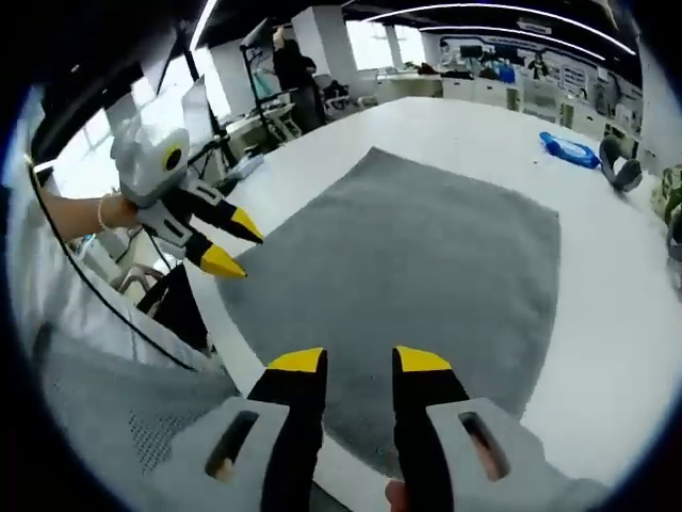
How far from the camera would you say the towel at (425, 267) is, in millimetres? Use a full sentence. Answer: The towel at (425, 267) has a depth from the camera of 218 millimetres.
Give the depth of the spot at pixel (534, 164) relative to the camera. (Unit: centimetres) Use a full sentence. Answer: Along the camera's viewing axis, the spot at pixel (534, 164) is 32.6 centimetres out.
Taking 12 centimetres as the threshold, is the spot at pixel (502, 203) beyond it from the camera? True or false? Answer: true
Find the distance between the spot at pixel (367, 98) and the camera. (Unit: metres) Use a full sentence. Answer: The spot at pixel (367, 98) lies at roughly 1.916 metres from the camera.
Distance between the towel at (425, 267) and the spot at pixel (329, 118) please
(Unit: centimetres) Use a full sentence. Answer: The distance separating the towel at (425, 267) and the spot at pixel (329, 118) is roughly 254.0 centimetres.
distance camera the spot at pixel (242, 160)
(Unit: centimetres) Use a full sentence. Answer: The range from the camera to the spot at pixel (242, 160) is 54.3 centimetres.
